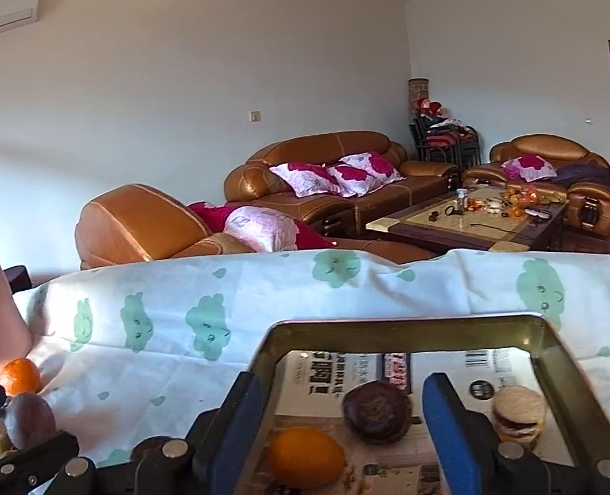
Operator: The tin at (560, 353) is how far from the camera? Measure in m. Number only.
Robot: 0.17
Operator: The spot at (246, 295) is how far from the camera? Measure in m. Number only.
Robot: 0.30
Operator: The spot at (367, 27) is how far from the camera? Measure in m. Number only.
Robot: 3.57
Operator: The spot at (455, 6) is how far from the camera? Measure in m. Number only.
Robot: 3.46
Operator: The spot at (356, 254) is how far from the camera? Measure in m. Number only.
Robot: 0.33
